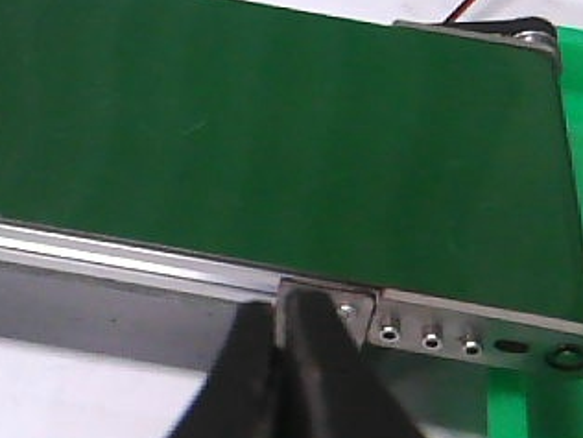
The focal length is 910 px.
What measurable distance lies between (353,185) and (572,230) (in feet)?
0.27

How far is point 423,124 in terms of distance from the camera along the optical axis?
1.199 ft

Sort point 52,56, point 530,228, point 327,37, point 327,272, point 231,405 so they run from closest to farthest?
1. point 231,405
2. point 327,272
3. point 530,228
4. point 52,56
5. point 327,37

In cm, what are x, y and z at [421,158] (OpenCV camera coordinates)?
(5.1, -2.4, 35.3)

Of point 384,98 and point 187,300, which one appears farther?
point 384,98

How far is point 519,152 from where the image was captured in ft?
1.19

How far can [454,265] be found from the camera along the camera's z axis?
32.1 cm

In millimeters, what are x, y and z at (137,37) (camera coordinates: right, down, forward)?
(-65, -75, 374)

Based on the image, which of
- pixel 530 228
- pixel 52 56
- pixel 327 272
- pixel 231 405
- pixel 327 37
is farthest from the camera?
pixel 327 37

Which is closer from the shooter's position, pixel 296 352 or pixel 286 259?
pixel 296 352

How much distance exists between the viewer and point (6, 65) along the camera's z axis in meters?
0.35

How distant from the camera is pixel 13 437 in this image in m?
0.33

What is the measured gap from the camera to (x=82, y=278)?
1.042 feet

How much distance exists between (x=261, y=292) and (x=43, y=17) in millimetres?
154

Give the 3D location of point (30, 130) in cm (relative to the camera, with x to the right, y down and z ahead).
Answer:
(-9.6, -3.3, 33.2)

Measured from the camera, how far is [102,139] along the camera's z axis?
0.34 meters

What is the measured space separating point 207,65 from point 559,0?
10.98 inches

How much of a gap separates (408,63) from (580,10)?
0.21 metres

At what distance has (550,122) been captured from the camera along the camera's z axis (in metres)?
0.38

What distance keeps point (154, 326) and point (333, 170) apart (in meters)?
0.09

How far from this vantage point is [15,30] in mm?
365

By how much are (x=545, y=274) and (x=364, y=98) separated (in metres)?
0.10

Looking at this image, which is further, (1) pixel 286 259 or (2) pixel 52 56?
(2) pixel 52 56
